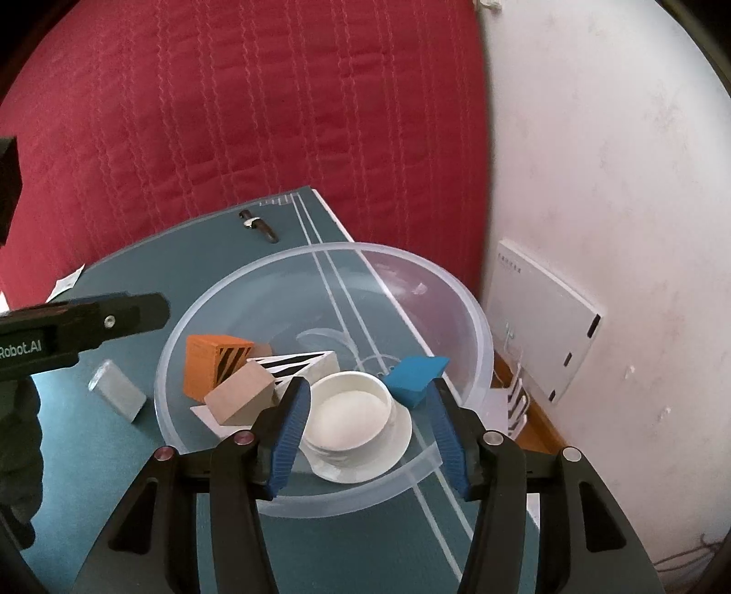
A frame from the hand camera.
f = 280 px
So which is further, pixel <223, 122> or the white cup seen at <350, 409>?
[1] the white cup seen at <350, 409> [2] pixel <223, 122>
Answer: 2
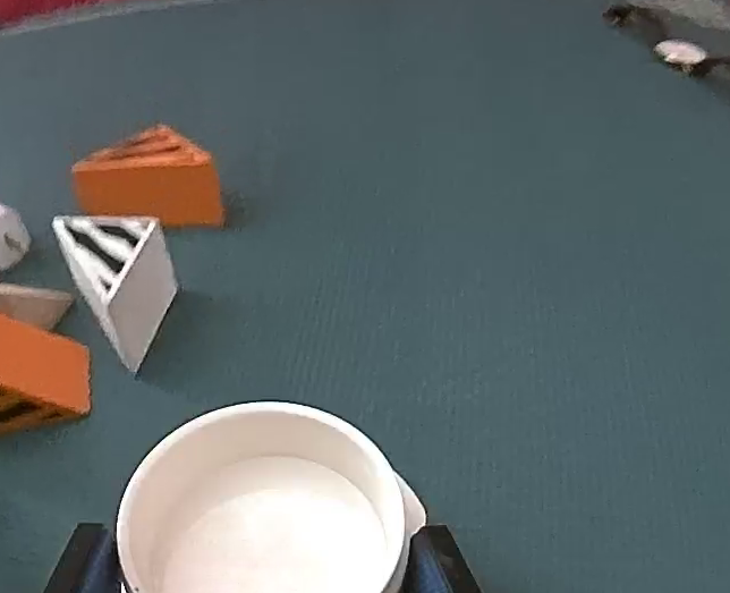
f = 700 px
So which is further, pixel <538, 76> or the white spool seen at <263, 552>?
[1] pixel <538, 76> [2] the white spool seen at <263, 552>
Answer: 1
